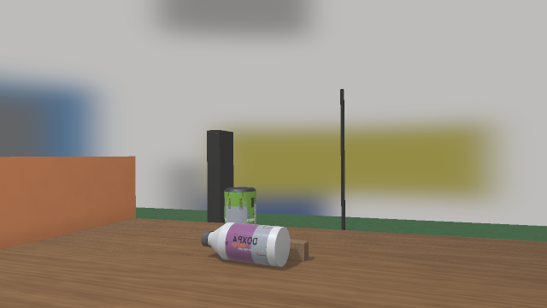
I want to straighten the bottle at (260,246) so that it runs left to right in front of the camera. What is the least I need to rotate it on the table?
25°
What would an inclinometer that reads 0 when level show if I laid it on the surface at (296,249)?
90°
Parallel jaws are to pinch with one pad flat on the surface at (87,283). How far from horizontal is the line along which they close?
90°
